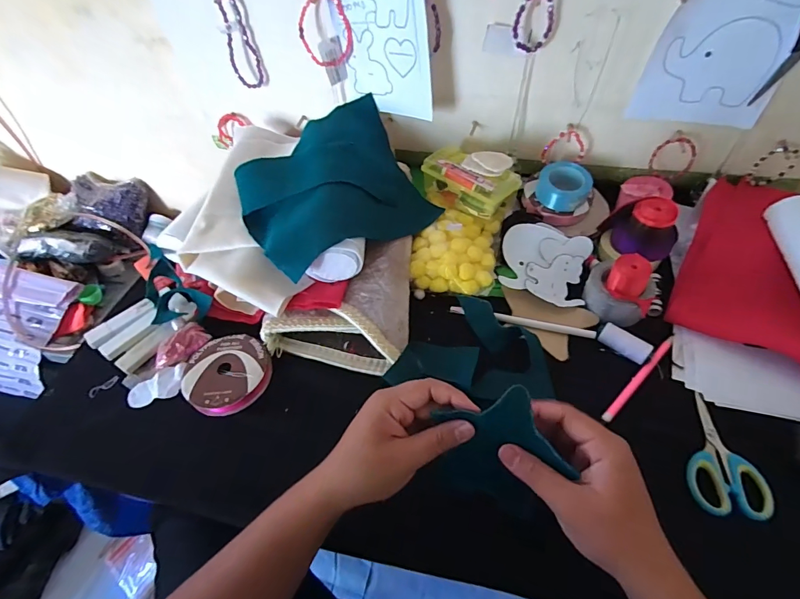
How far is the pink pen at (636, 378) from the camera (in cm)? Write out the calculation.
Edges: (672, 337), (603, 422)
Physical size across the view: about 11.7 cm
Apparent size = sqrt((672 - 603)^2 + (422 - 337)^2) = 109 px
Focal length: about 410 px
Depth = focal length * physical size / apparent size = 410 * 11.7 / 109 = 44.0 cm
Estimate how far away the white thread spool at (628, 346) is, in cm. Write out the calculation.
Edges: (599, 329), (648, 357)
Physical size across the view: about 6.2 cm
Apparent size = sqrt((648 - 599)^2 + (357 - 329)^2) = 56 px
Depth = focal length * physical size / apparent size = 410 * 6.2 / 56 = 45.4 cm
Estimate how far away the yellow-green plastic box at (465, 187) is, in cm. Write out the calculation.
Edges: (423, 161), (514, 197)
Physical size across the view: about 13.7 cm
Apparent size = sqrt((514 - 423)^2 + (197 - 161)^2) = 98 px
Depth = focal length * physical size / apparent size = 410 * 13.7 / 98 = 57.3 cm
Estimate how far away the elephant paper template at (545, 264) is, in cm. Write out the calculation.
Edges: (501, 247), (582, 273)
Physical size across the view: about 10.9 cm
Apparent size = sqrt((582 - 501)^2 + (273 - 247)^2) = 85 px
Depth = focal length * physical size / apparent size = 410 * 10.9 / 85 = 52.6 cm
